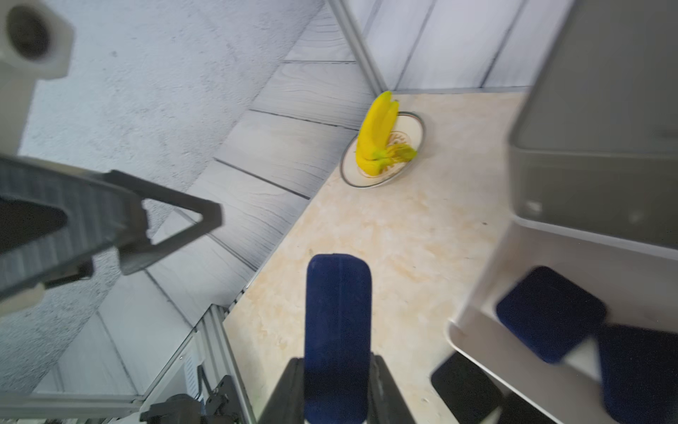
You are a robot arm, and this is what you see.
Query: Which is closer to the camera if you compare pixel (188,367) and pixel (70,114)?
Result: Pixel (70,114)
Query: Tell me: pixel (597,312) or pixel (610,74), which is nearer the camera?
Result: Pixel (610,74)
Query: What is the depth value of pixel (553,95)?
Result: Approx. 14.9 cm
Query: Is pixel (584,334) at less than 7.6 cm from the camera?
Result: No
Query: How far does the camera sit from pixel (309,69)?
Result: Approx. 55.9 cm
